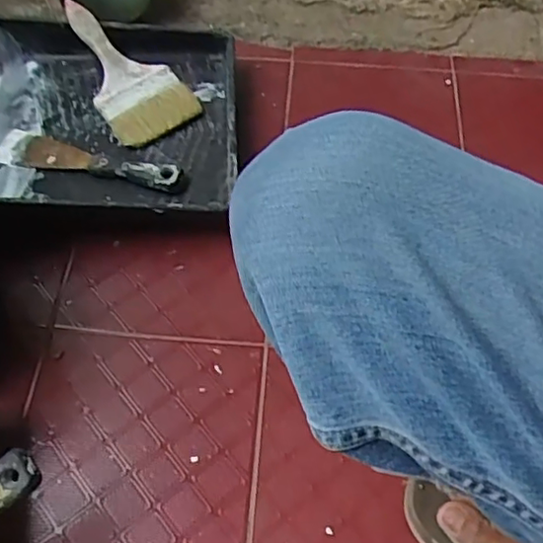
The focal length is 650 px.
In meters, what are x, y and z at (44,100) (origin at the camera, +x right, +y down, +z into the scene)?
(-0.255, -0.193, 0.726)

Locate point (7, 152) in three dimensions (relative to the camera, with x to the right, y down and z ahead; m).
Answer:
(-0.277, -0.125, 0.676)

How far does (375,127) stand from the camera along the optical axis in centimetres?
25.4

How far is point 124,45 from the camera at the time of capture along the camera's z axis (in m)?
0.75

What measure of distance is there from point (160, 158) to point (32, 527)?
0.37 meters

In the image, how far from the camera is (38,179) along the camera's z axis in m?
0.66

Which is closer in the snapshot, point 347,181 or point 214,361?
point 347,181

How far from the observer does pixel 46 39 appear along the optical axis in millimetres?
743

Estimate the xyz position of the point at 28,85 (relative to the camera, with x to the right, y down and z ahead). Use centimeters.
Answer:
(-27.9, -21.3, 73.8)

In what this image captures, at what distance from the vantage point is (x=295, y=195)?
9.59 inches

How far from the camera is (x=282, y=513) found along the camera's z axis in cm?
51.0

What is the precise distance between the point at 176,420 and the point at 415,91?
49.5 centimetres

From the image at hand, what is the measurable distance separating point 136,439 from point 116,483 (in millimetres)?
39

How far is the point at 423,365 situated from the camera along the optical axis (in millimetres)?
249

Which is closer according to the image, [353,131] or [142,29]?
[353,131]

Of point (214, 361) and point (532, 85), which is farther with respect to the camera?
point (532, 85)

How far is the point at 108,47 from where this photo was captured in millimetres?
715

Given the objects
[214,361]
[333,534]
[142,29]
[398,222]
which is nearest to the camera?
[398,222]

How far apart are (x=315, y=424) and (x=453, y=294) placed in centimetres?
8.2

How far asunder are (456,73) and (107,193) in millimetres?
459

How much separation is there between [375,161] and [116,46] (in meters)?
0.58

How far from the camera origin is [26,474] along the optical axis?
41.5cm

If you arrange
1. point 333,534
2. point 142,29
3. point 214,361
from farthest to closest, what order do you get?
point 142,29 > point 214,361 > point 333,534
